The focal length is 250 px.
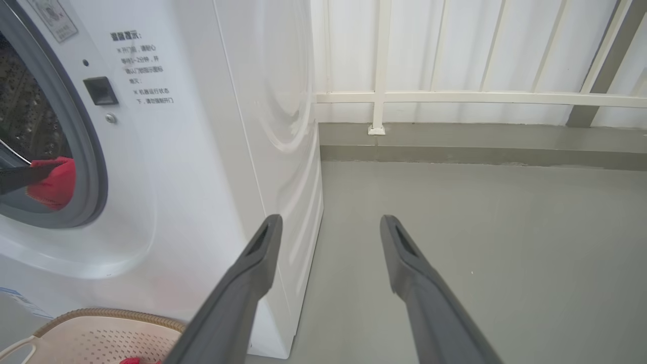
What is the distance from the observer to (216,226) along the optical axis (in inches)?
9.62

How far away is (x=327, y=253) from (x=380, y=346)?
0.257 metres

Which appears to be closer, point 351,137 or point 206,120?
point 206,120

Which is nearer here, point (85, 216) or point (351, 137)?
point (85, 216)

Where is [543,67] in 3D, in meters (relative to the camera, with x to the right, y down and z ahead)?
(0.806, -0.489, 0.857)

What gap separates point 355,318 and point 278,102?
1.431 ft

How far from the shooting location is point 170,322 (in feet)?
1.253

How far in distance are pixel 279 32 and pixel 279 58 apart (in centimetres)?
3.2

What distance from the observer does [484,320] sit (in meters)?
0.489

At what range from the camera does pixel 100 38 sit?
0.155 metres

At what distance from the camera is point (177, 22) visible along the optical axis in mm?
148

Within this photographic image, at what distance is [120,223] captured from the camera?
297mm

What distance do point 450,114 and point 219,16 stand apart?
1.207m

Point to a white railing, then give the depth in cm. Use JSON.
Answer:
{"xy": [455, 96], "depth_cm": 99.8}

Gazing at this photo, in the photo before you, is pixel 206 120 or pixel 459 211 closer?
pixel 206 120

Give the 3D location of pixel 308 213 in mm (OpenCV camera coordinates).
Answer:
(-30, 25, 559)

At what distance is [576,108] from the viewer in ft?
3.419

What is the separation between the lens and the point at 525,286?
1.785ft
